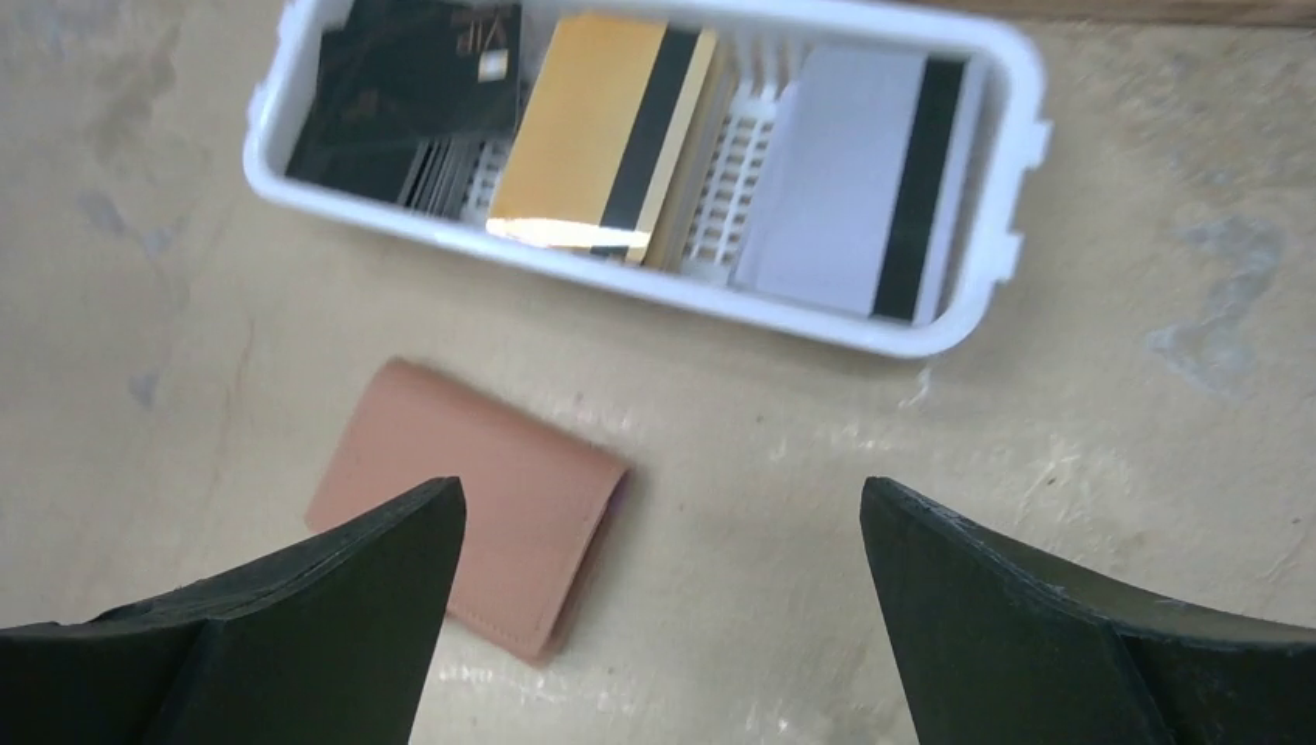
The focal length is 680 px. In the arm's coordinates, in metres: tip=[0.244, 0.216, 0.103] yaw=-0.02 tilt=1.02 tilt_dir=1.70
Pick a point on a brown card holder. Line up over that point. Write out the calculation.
Brown card holder: pixel (432, 430)
Where the gripper would land: (727, 506)
Gap right in the picture ≈ -0.105 m
Gap up in the picture ≈ 0.027 m
Picture right, in the arm's axes = (cos(yaw), sin(yaw)) = (cos(-0.02), sin(-0.02)) = (1.000, -0.020)
Picture up, in the arm's axes = (-sin(yaw), cos(yaw)) = (0.020, 1.000)
Move = gap right * picture right + gap up * picture up = -0.105 * (1.000, -0.020) + 0.027 * (0.020, 1.000) = (-0.104, 0.029) m
Target = tip + move = (0.244, 0.216) + (-0.104, 0.029) = (0.140, 0.245) m
Distance to move = sqrt((-0.104)^2 + 0.029^2) = 0.108 m
Already lined up (within 0.02 m)? 0.108 >= 0.02, so no
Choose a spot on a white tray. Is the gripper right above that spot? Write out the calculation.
White tray: pixel (775, 30)
Where the gripper would land: (727, 506)
Gap right in the picture ≈ 0.025 m
Gap up in the picture ≈ 0.155 m
Picture right, in the arm's axes = (cos(yaw), sin(yaw)) = (cos(-0.02), sin(-0.02)) = (1.000, -0.020)
Picture up, in the arm's axes = (-sin(yaw), cos(yaw)) = (0.020, 1.000)
Move = gap right * picture right + gap up * picture up = 0.025 * (1.000, -0.020) + 0.155 * (0.020, 1.000) = (0.028, 0.154) m
Target = tip + move = (0.244, 0.216) + (0.028, 0.154) = (0.272, 0.370) m
Distance to move = sqrt(0.028^2 + 0.154^2) = 0.157 m
Lined up (within 0.02 m)? 0.157 >= 0.02, so no
